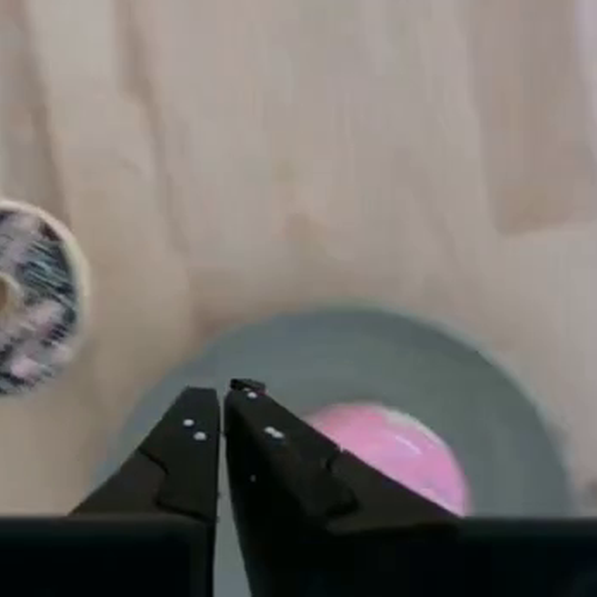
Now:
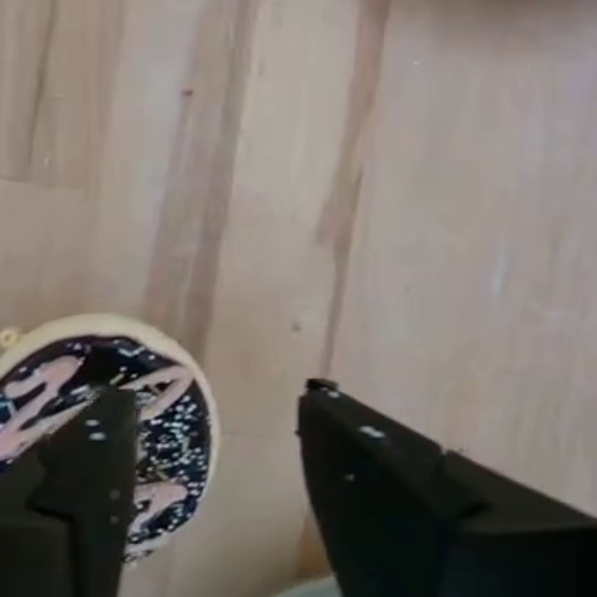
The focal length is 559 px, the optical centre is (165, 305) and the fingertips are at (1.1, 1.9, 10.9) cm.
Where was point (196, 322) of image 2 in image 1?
[51, 189]
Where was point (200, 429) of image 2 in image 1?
[60, 256]
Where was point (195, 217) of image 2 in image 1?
[25, 110]
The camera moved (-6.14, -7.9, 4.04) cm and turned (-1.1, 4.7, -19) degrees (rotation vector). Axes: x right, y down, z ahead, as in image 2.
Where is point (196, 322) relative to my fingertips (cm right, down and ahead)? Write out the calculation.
Same point in image 1: (51, 189)
Lens distortion: small
With the camera's turn undone = (51, 189) rotated by (1.1, -4.7, 19) degrees = (50, 137)
Disparity in y = 137 - 322 = -185 px
Pixels from centre = 137 - 305 = -168 px
Depth = (focal length · move down - pixels from centre · move ahead) / disparity = (559 · (-7.9) - (-168) · 4.04) / (-185) = (-4416.1 - (-678.72)) / (-185) = -3737.38 / (-185) = 20.2 cm
Right of the camera = (x - centre x) · depth / focal length = (196 - 165) · 20.2 / 559 = 1.1 cm
Down from the camera = (y - centre y) · depth / focal length = (322 - 305) · 20.2 / 559 = 0.6 cm
Offset = (right, down, depth) - fingertips = (1.1, 0.6, 20.2) - (1.1, 1.9, 10.9) = (0.0, -1.3, 9.3) cm
Would the fingertips close on that exact spot? no
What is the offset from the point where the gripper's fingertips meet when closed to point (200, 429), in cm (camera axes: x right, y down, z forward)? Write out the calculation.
Same point in image 1: (60, 256)
Lens distortion: small
With the camera's turn undone = (60, 256) rotated by (1.1, -4.7, 19) degrees = (36, 205)
Disparity in y = 205 - 429 = -224 px
Pixels from centre = 205 - 305 = -100 px
Depth = (focal length · move down - pixels from centre · move ahead) / disparity = (559 · (-7.9) - (-100) · 4.04) / (-224) = (-4416.1 - (-404)) / (-224) = -4012.1 / (-224) = 17.9 cm
Right of the camera = (x - centre x) · depth / focal length = (200 - 165) · 17.9 / 559 = 1.1 cm
Down from the camera = (y - centre y) · depth / focal length = (429 - 305) · 17.9 / 559 = 4.0 cm
Offset = (right, down, depth) - fingertips = (1.1, 4.0, 17.9) - (1.1, 1.9, 10.9) = (0.0, 2.1, 7.0) cm
Would the fingertips close on that exact spot? no
